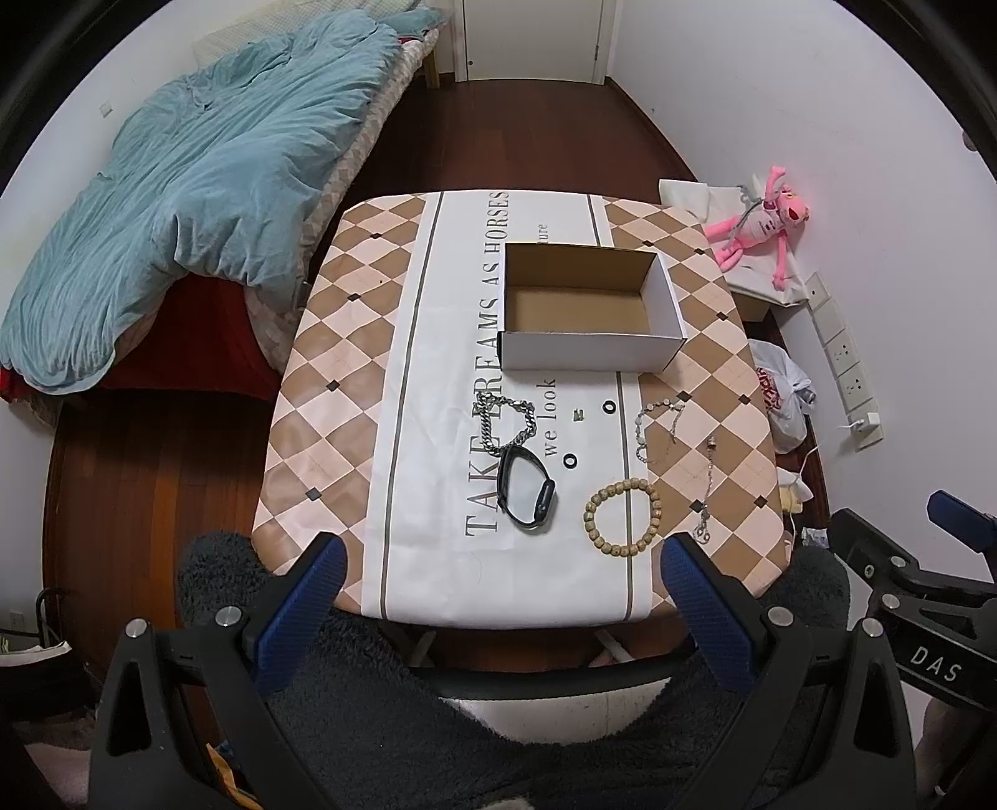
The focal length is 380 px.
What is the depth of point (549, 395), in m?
0.39
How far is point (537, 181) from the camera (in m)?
1.19
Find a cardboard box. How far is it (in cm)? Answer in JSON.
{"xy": [579, 308], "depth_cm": 42.4}
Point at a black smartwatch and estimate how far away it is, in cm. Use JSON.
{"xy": [545, 499], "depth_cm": 32.8}
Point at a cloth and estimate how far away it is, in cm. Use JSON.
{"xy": [379, 741], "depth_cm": 19.8}
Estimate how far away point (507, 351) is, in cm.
35.8
